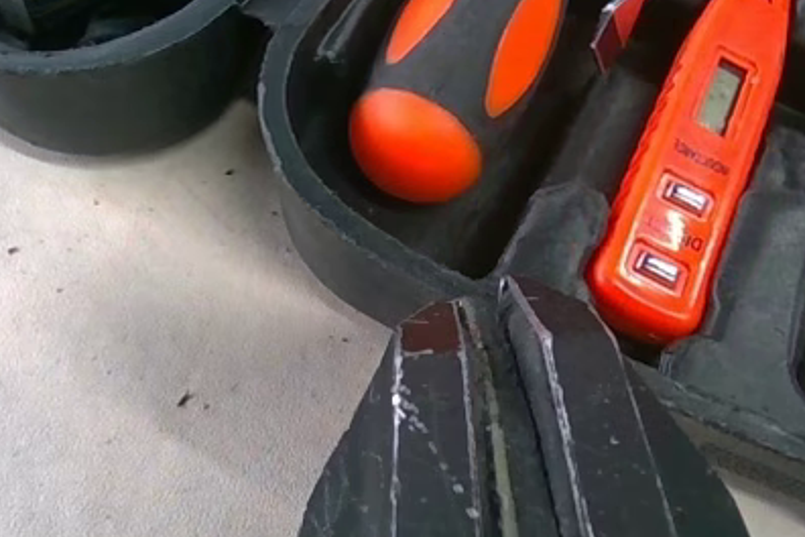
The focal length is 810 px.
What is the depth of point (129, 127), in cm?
12.5
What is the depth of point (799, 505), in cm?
11.8
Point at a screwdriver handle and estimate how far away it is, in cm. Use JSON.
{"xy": [464, 55], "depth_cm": 11.8}
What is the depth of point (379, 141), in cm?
11.7
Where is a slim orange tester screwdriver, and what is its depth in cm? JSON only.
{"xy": [653, 263], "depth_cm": 11.2}
